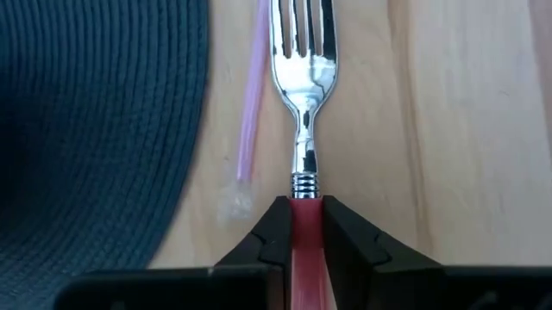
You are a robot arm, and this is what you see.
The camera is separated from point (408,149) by 11 cm.
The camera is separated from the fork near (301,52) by 11 cm.
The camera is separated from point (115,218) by 13 cm.
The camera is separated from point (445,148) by 11 cm.
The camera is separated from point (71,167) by 13 cm.
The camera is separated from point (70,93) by 13 cm.
